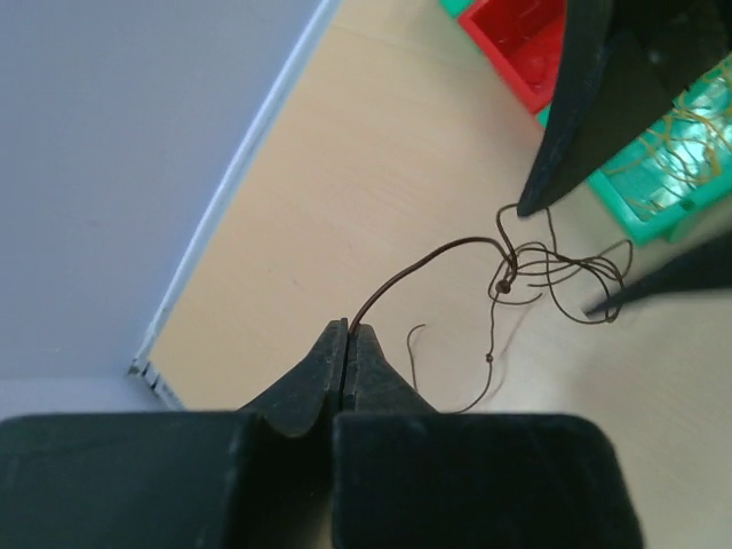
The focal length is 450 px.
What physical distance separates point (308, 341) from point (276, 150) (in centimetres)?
24.5

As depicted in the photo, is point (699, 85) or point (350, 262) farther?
point (350, 262)

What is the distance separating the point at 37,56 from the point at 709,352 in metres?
0.605

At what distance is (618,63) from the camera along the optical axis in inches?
4.29

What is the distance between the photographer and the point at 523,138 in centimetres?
41.2

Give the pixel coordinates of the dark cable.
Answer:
(504, 273)

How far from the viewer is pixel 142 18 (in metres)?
0.440

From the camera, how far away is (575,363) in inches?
14.27

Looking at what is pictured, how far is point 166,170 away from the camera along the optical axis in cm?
54.1

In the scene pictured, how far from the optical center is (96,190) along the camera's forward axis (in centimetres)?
49.4

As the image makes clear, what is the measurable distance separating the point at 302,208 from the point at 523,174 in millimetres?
249

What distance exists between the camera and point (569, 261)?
376mm

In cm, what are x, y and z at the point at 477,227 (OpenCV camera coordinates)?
(10.2, -5.0, 42.0)

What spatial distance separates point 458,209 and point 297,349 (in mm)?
229

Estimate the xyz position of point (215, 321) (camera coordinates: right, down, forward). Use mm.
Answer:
(-194, 52, 565)

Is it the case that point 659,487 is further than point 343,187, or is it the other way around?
point 343,187

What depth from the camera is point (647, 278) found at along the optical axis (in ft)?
0.428

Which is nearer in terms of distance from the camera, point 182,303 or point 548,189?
point 548,189
